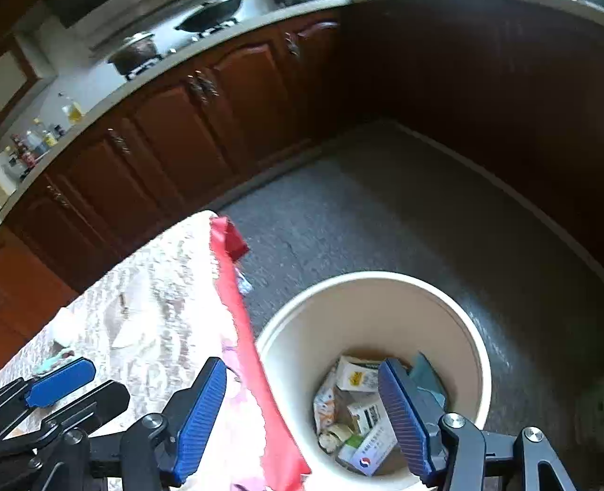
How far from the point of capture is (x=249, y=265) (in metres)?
1.118

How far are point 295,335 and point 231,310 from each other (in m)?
0.105

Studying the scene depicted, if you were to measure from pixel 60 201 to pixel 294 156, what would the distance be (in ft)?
3.902

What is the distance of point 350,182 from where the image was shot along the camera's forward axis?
4.191 feet

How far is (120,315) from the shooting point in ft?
1.089

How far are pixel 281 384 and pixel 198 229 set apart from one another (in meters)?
0.243

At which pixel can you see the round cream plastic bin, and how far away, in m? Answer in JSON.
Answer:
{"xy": [479, 370], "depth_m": 0.242}

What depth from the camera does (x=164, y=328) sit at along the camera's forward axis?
0.286 m

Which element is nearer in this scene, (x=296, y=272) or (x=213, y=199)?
(x=296, y=272)

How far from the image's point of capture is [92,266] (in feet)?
4.161

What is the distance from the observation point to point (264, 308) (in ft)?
3.138

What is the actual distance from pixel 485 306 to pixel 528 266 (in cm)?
23.5

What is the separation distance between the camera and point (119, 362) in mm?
278

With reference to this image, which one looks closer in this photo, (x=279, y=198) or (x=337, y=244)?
(x=337, y=244)

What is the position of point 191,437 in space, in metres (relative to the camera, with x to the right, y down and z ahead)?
(-0.034, 0.057, 0.070)

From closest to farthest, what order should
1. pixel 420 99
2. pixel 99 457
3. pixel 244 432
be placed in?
pixel 99 457 → pixel 244 432 → pixel 420 99

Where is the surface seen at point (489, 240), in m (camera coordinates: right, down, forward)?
(0.638, -0.042, 0.849)

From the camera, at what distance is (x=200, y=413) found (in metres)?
0.080
